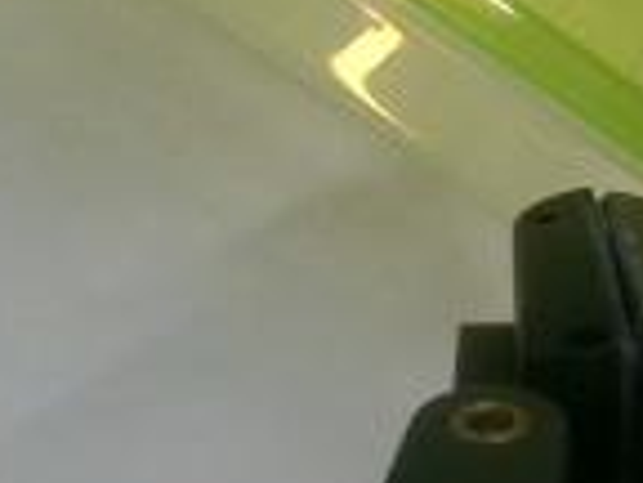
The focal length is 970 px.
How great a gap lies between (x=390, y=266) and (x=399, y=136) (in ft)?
0.064

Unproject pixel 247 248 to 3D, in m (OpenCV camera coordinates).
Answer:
(-0.009, 0.001, 0.133)

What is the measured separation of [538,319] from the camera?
85mm

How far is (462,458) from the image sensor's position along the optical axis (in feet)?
0.232

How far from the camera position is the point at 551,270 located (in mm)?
94

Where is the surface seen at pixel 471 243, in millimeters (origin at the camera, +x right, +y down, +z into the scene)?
(21, 0, 137)

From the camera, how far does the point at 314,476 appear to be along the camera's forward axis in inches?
4.83

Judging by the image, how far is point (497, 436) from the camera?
73mm

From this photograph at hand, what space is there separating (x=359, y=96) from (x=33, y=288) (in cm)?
5.1

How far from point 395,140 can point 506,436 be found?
0.075 m

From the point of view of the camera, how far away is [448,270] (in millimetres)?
136

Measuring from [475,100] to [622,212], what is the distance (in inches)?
1.76

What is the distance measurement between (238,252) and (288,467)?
29 mm

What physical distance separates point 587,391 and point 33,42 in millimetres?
93

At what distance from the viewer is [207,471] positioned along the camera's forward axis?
0.399ft

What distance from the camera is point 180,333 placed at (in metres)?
0.128

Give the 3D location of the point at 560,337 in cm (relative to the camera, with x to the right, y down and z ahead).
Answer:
(2.1, 0.8, 8.2)

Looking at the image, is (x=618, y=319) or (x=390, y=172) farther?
(x=390, y=172)

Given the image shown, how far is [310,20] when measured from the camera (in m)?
0.147
